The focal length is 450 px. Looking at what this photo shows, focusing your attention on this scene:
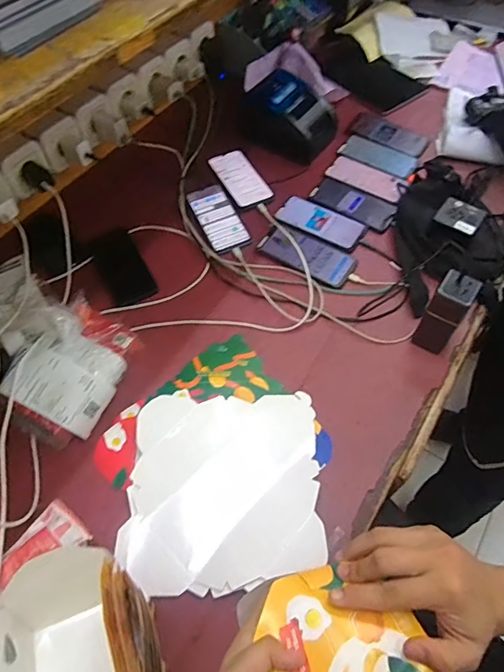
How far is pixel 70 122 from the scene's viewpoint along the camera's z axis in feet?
2.653

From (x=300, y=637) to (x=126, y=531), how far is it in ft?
1.055

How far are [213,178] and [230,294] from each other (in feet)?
1.024

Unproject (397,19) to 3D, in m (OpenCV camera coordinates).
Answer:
(0.389, -0.849, 1.200)

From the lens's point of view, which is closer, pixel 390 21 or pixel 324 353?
pixel 324 353

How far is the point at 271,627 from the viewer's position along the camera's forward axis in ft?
1.025

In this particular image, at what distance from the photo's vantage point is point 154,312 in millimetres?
724

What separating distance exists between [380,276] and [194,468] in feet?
1.469

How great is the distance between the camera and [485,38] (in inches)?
47.85

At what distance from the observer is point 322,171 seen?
36.57 inches

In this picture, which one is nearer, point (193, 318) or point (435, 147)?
point (193, 318)

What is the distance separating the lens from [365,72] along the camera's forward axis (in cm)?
115.2

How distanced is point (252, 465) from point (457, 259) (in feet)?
1.639

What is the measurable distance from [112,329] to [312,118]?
606mm

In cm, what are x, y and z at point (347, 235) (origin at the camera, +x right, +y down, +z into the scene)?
(17.6, -18.5, 82.5)

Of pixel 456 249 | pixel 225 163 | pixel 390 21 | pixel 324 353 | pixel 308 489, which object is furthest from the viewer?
pixel 390 21

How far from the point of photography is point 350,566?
0.337m

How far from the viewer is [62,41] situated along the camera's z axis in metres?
0.397

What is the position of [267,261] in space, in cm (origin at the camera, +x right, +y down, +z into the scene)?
(2.9, -13.4, 79.8)

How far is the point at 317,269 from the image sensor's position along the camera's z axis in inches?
30.95

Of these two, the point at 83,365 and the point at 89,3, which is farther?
the point at 83,365

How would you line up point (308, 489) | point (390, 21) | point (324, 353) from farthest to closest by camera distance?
point (390, 21) → point (324, 353) → point (308, 489)

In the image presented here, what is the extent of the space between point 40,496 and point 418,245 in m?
0.711
